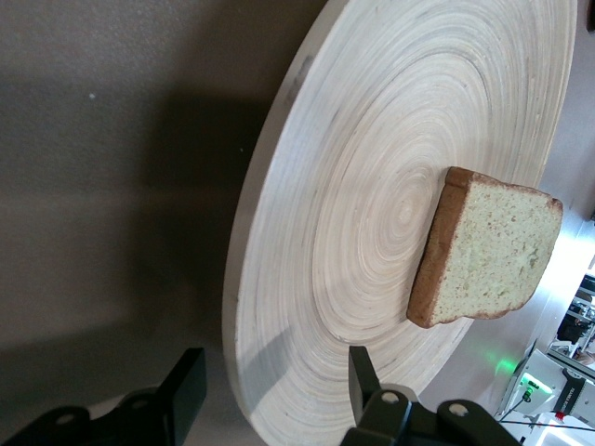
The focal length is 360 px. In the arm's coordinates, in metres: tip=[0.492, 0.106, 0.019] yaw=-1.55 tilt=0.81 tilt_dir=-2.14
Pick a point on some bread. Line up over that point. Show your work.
Bread: pixel (495, 229)
Going straight down, the gripper lands at: (277, 363)
Offset right in the picture ≈ 0.192 m
Offset up in the picture ≈ 0.002 m
Picture right, in the arm's axes = (cos(yaw), sin(yaw)) = (cos(-1.55), sin(-1.55)) = (0.021, -1.000)
Picture up, in the arm's axes = (-sin(yaw), cos(yaw)) = (1.000, 0.021)
Move = offset right × picture right + offset up × picture up = 0.192 × (0.021, -1.000) + 0.002 × (1.000, 0.021) = (0.006, -0.192) m
New position = tip + move = (0.492, 0.106) + (0.006, -0.192) = (0.498, -0.086) m
Distance to move = √(0.006² + (-0.192)²) = 0.192 m
Lined up already (within 0.02 m)? 0.192 ≥ 0.02, so no
